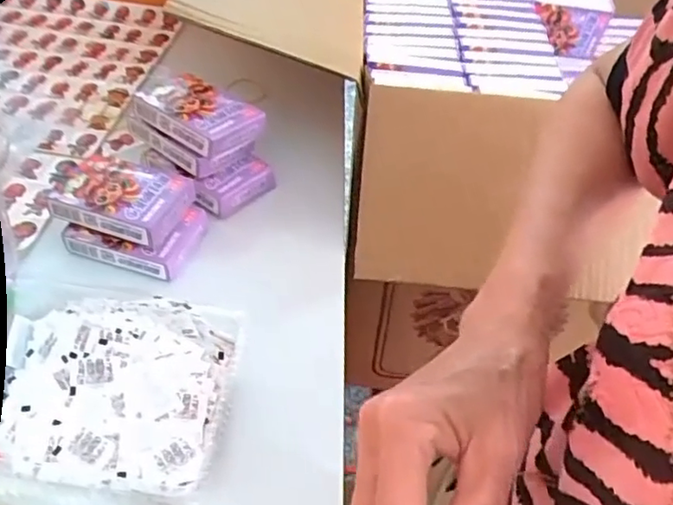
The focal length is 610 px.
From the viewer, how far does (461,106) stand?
542 mm

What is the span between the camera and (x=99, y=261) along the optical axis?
47.3 centimetres

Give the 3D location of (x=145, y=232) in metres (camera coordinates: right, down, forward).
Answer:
(-0.141, -0.015, 0.449)

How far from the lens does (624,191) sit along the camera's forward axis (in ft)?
1.146

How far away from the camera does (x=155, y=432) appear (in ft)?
1.229

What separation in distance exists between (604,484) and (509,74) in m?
0.446

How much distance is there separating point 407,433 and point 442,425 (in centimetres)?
1.6

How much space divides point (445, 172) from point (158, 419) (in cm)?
31.0

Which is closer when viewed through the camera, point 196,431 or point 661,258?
point 661,258

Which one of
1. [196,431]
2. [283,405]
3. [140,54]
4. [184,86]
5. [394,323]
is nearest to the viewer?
[196,431]

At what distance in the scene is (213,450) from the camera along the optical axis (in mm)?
379

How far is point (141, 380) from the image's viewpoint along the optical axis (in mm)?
385

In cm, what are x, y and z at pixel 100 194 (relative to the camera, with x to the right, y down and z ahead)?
(-17.9, -4.4, 46.2)

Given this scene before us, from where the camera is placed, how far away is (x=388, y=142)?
542 millimetres

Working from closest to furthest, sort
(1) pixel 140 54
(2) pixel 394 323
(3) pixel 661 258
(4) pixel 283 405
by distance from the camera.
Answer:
(3) pixel 661 258 → (4) pixel 283 405 → (1) pixel 140 54 → (2) pixel 394 323

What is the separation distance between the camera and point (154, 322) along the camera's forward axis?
392 millimetres

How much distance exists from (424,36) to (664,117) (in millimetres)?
372

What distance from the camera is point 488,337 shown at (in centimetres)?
28.0

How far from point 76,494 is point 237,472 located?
3.68 inches

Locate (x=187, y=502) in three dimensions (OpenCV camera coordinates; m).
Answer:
(-0.088, 0.147, 0.356)

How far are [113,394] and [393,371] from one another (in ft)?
1.714

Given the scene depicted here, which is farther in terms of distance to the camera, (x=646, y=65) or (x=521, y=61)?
(x=521, y=61)

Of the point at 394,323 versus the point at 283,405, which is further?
the point at 394,323
